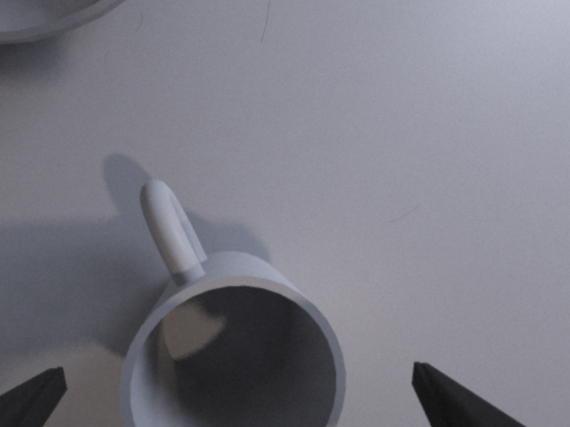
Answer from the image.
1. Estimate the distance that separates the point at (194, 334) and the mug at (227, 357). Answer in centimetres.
1.9 centimetres
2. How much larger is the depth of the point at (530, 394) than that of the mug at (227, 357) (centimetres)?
3.1 centimetres
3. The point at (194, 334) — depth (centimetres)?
19.4 centimetres
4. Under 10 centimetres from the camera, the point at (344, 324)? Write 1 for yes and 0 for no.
0
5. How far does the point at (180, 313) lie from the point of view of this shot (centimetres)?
19.3 centimetres
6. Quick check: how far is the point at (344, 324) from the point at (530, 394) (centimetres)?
11.3 centimetres
